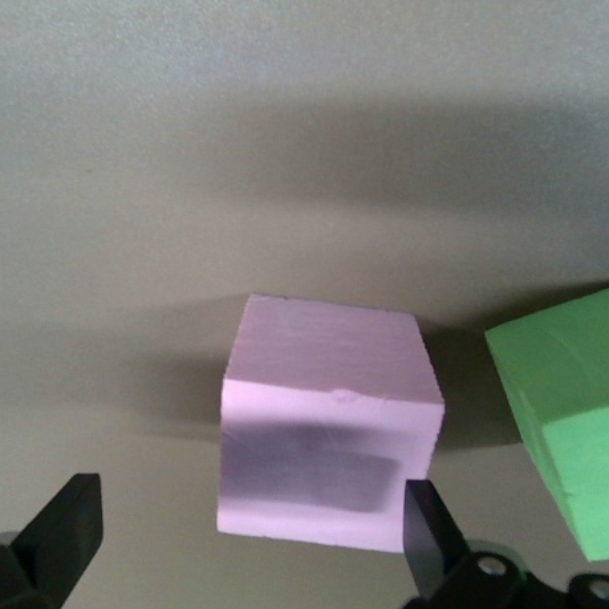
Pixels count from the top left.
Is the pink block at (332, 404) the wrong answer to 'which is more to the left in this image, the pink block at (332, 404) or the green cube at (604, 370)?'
No
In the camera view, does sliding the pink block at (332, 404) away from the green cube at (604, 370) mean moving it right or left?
Left
